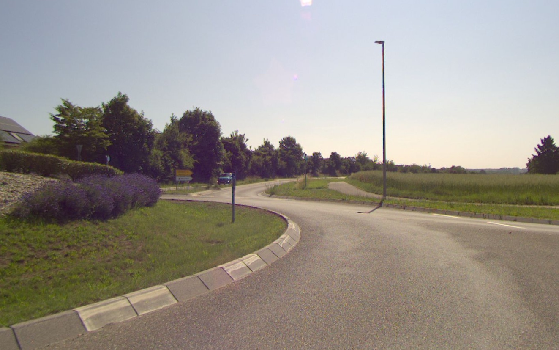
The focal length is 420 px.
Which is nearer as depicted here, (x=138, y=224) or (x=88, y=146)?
(x=138, y=224)

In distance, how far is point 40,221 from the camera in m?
7.05

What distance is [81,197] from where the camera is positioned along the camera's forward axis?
25.7 feet

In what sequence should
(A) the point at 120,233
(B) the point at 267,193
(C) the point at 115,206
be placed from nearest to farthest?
(A) the point at 120,233 → (C) the point at 115,206 → (B) the point at 267,193

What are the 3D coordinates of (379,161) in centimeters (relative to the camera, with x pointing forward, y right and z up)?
(2192, 523, 69)

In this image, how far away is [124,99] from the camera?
42.0m

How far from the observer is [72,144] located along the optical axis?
3555cm

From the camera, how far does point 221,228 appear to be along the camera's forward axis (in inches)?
412

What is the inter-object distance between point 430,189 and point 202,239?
22.0 m

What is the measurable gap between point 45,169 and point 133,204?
13.6 feet

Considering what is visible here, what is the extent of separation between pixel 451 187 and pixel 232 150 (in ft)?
174

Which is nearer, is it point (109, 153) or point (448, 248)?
point (448, 248)

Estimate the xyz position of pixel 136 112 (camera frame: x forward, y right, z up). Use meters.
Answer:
(42.76, -14.92, 6.23)

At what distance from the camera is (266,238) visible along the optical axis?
26.7 ft

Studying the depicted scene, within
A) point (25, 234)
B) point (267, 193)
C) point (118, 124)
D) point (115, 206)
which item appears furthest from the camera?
point (118, 124)

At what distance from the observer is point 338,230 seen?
9769 mm

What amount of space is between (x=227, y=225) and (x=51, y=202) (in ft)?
15.3

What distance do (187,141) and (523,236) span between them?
4999cm

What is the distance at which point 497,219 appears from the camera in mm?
15102

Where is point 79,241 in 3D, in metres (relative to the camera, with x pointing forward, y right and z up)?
(6.74, -3.27, -1.04)

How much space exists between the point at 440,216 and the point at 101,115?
36412 mm

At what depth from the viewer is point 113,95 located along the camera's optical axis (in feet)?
135

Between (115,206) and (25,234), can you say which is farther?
(115,206)
